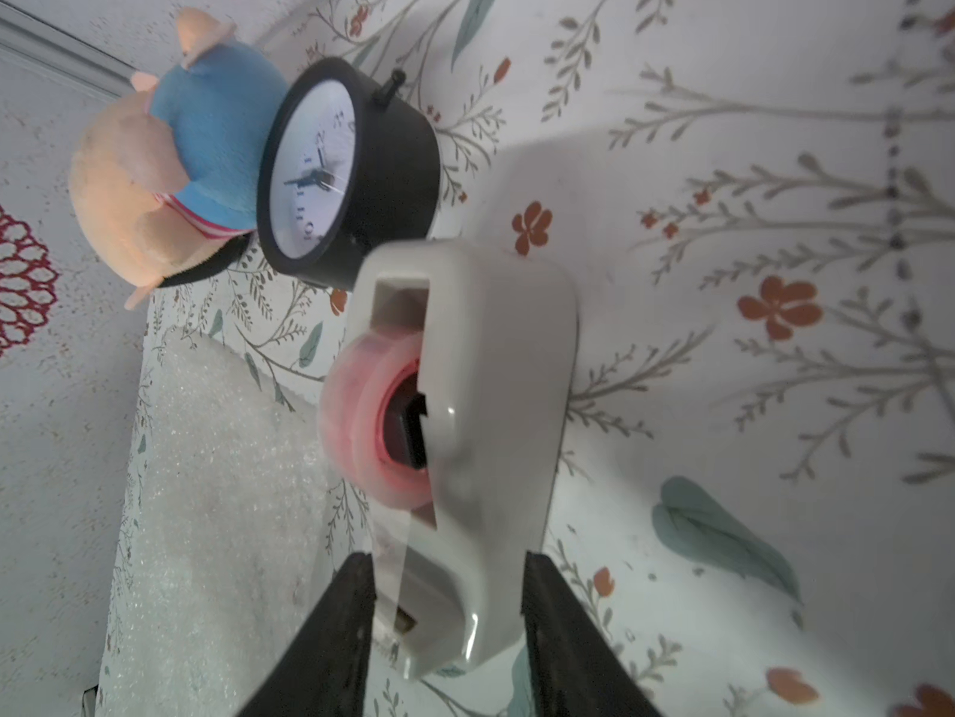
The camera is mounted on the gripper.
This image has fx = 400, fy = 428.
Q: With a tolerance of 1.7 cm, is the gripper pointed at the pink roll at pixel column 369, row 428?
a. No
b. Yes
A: a
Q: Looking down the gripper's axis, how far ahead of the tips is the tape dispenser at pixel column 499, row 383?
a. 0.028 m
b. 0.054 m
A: a
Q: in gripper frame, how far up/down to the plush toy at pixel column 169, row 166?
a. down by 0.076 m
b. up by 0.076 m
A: b
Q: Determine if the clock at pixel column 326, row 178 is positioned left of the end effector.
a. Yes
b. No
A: a
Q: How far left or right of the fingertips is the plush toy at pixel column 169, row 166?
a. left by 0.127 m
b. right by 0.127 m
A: a
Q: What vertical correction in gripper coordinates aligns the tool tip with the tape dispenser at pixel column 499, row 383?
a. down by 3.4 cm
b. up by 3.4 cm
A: b
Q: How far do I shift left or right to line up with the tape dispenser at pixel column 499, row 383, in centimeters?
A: Right by 1.3 cm
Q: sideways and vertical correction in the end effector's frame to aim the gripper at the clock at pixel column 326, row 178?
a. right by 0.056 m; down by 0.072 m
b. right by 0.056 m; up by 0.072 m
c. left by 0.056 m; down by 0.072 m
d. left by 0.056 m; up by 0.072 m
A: d
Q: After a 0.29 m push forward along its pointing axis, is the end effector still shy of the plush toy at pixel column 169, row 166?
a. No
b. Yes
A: a
